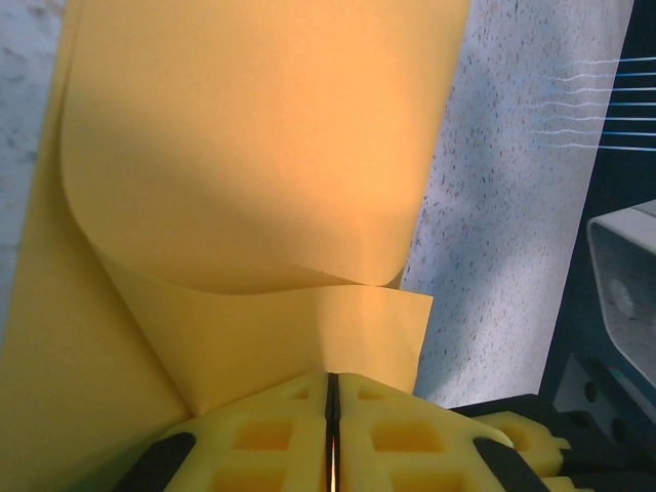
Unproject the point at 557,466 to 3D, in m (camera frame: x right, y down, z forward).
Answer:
(0.059, 0.057, 0.102)

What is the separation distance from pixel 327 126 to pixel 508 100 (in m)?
0.129

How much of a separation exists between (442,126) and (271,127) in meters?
0.075

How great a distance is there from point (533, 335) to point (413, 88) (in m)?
0.334

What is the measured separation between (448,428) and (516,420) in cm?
6.9

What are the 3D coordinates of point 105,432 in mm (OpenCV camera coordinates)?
(-33, 28, 58)

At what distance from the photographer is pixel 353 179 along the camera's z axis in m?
0.091

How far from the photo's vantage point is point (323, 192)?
0.274ft

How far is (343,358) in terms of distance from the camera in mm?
99

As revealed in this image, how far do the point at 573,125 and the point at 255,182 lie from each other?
1.069ft

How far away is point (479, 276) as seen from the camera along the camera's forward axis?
193 millimetres

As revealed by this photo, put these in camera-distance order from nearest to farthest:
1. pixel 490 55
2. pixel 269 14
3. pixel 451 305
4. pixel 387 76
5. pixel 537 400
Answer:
1. pixel 269 14
2. pixel 387 76
3. pixel 537 400
4. pixel 490 55
5. pixel 451 305

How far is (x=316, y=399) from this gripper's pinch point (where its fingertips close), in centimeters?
2.0

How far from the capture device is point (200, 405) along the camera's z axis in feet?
0.227

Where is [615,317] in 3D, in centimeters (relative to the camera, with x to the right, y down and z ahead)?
(8.3, 2.1, 11.3)

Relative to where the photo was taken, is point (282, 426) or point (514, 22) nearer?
point (282, 426)

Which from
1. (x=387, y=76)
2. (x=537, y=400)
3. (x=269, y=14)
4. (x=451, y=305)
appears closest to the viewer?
(x=269, y=14)

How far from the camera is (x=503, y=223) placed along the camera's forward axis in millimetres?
208

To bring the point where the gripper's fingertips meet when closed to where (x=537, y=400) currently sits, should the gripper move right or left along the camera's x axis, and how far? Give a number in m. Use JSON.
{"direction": "right", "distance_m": 0.064}

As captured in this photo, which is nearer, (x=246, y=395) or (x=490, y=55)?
(x=246, y=395)

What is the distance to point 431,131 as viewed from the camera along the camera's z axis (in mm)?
116

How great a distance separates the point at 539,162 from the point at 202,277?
0.242 meters

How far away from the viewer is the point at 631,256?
0.098m

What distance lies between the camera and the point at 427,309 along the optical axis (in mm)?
136

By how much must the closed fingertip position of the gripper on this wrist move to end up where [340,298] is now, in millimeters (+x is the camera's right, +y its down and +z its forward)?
(2, -22, 0)

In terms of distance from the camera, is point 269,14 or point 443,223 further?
point 443,223

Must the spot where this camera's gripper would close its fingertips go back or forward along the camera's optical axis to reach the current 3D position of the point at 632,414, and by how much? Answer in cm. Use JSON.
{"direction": "forward", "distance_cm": 2.0}
